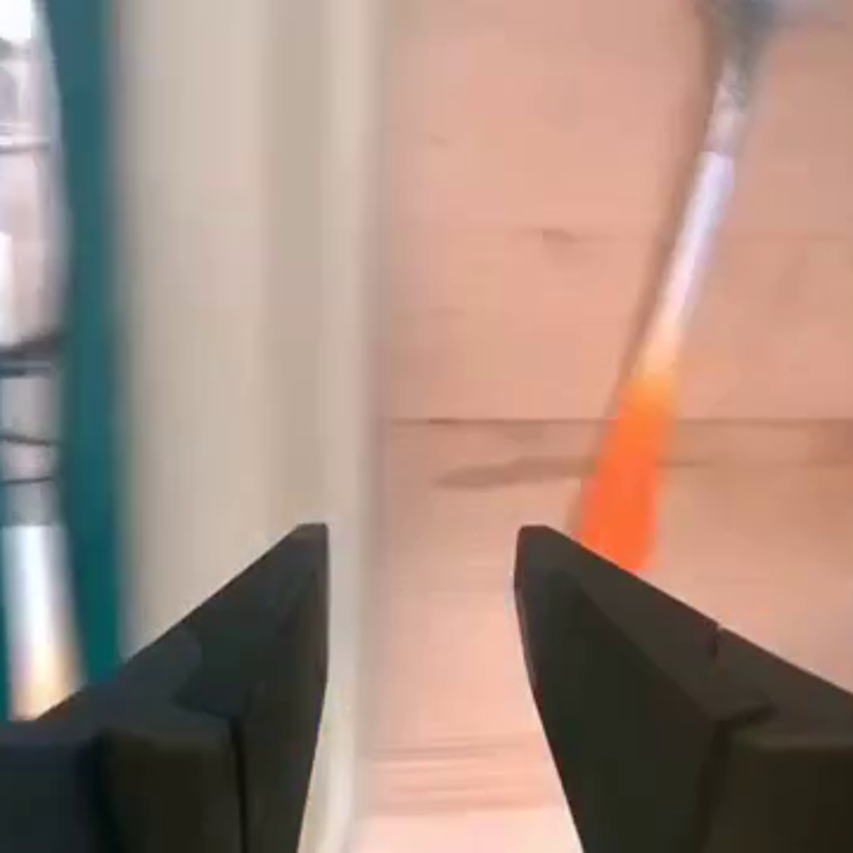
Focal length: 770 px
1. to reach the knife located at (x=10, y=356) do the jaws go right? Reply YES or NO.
NO
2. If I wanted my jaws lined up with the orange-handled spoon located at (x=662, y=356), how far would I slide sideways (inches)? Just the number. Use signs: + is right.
2.7
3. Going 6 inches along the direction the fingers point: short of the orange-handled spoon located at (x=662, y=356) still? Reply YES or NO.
NO
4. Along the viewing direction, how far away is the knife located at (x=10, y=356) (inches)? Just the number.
6.6
